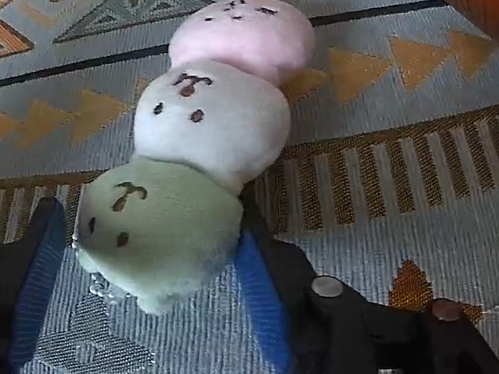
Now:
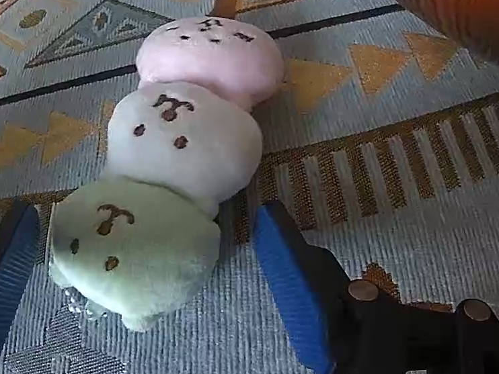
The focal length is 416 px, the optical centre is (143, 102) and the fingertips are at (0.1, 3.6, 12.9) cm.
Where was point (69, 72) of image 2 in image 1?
[101, 49]
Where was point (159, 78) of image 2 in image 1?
[192, 60]
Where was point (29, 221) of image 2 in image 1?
[60, 208]
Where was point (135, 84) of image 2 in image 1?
[168, 65]
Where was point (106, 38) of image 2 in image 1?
[140, 16]
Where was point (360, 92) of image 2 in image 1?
[399, 86]
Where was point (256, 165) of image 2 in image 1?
[283, 146]
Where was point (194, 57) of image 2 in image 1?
[227, 39]
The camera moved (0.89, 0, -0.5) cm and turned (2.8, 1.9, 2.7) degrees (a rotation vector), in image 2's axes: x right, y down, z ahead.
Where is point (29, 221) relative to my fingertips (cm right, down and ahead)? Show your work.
Same point in image 1: (60, 208)
Lens distortion: too large to triangulate
Depth ≈ 11.0 cm
Right of the camera ≈ -3.2 cm
Down from the camera ≈ 3.4 cm
From the fingertips = (right, down, depth) − fingertips = (-3.2, 3.4, 11.0) − (0.1, 3.6, 12.9) = (-3.3, -0.2, -1.9) cm
Would closing now pinch that exact spot? maybe
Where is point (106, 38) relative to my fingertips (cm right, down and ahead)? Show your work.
Same point in image 1: (140, 16)
Lens distortion: small
With the camera's turn undone = (140, 16) rotated by (-2.8, -1.9, -2.7) degrees = (123, 37)
Disparity in x = 123 − 106 = 17 px
Pixels from centre = 123 − 143 = -20 px
Depth = (focal length × move right − pixels from centre × move ahead) ÷ disparity = (416 × 0.89 − (-20) × (-0.5)) ÷ 17 = (370.24 − 10) ÷ 17 = 360.24 ÷ 17 = 21.2 cm
Right of the camera = (x − centre x) × depth ÷ focal length = (106 − 143) × 21.2 ÷ 416 = -1.9 cm
Down from the camera = (y − centre y) × depth ÷ focal length = (38 − 102) × 21.2 ÷ 416 = -3.3 cm
From the fingertips = (right, down, depth) − fingertips = (-1.9, -3.3, 21.2) − (0.1, 3.6, 12.9) = (-2.0, -6.9, 8.3) cm
Would closing now pinch that exact spot? no
